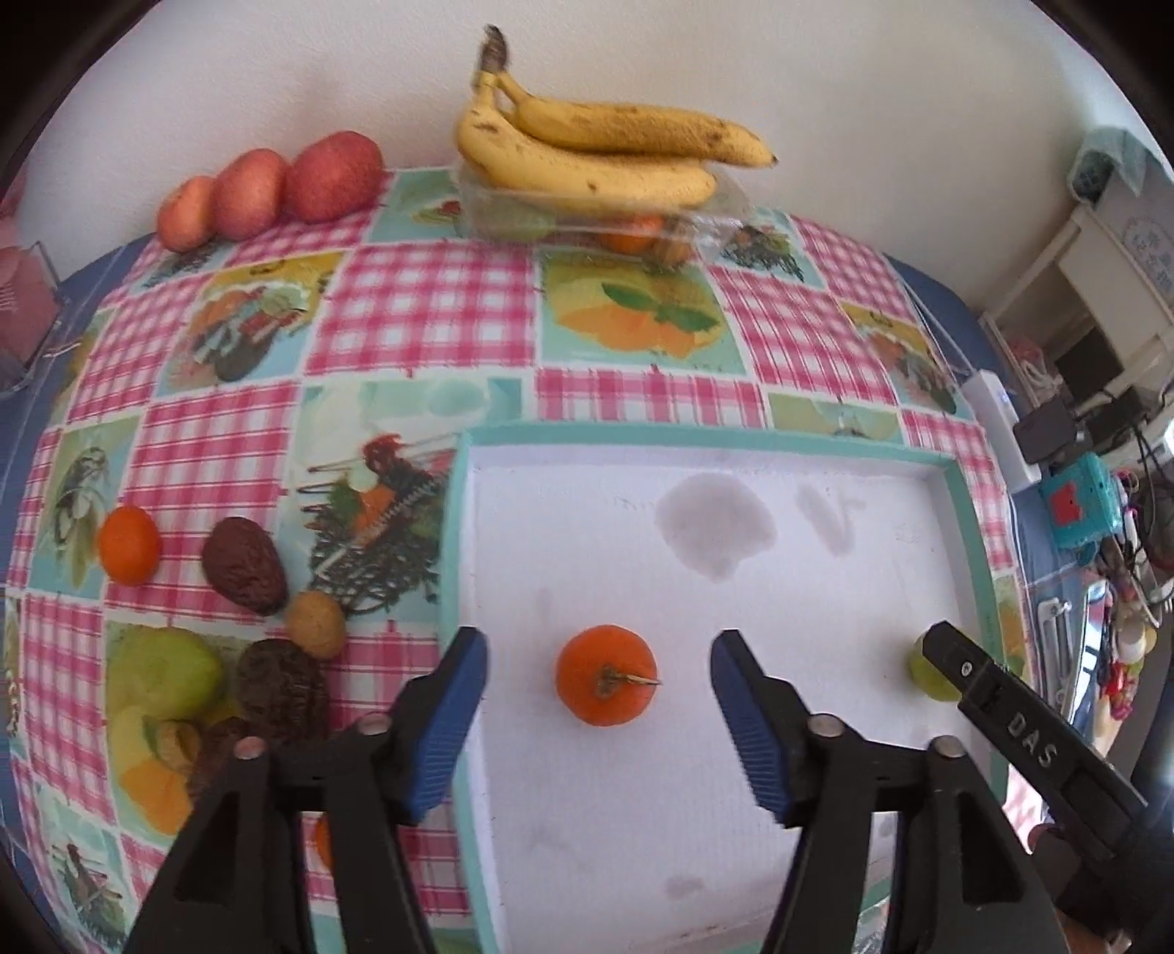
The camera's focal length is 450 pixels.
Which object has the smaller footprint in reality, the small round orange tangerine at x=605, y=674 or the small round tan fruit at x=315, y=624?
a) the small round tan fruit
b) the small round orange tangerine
a

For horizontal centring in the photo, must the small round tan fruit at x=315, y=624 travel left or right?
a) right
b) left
a

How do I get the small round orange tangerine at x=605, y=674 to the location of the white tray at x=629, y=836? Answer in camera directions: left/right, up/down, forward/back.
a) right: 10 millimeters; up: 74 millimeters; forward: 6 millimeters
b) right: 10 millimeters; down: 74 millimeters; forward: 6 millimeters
b

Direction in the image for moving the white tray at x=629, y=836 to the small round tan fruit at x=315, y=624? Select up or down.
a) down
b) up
b

